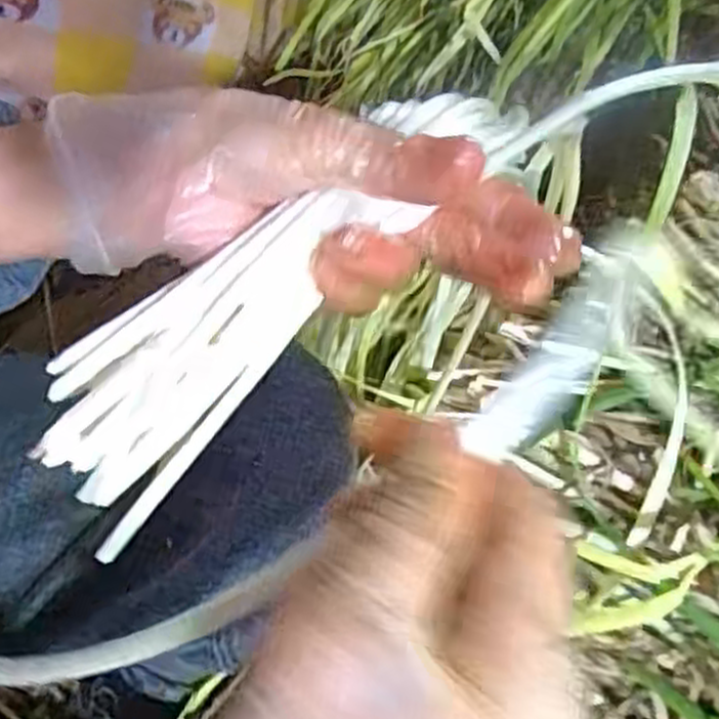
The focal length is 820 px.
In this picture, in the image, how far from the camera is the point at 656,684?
41.1cm

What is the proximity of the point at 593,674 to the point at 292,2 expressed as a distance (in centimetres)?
75.3

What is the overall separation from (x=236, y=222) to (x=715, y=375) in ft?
0.898

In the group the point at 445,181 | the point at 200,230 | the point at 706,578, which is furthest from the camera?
the point at 706,578

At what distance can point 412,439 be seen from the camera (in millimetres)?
198

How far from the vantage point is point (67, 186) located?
0.264 m

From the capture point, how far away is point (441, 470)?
0.628ft

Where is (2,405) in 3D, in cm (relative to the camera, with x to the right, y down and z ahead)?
(-16.0, 2.0, 36.0)

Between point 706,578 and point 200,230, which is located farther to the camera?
point 706,578

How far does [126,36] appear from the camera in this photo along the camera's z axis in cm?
78.5

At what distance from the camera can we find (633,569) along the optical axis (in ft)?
1.291

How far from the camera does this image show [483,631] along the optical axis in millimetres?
176

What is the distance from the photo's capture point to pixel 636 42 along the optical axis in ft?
2.483

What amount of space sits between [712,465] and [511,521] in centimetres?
27.0

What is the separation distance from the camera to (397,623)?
172 mm

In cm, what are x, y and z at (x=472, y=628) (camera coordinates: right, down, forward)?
(2.0, 4.9, 17.6)

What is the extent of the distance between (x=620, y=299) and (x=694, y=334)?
1.48 inches

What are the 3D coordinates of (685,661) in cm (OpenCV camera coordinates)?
(13.6, 12.4, 41.6)

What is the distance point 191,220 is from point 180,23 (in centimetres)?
63.9

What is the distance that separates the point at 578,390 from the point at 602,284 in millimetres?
58

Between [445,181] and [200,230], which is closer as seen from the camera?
[445,181]

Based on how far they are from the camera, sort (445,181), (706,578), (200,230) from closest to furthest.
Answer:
(445,181)
(200,230)
(706,578)

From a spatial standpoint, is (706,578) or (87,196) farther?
(706,578)
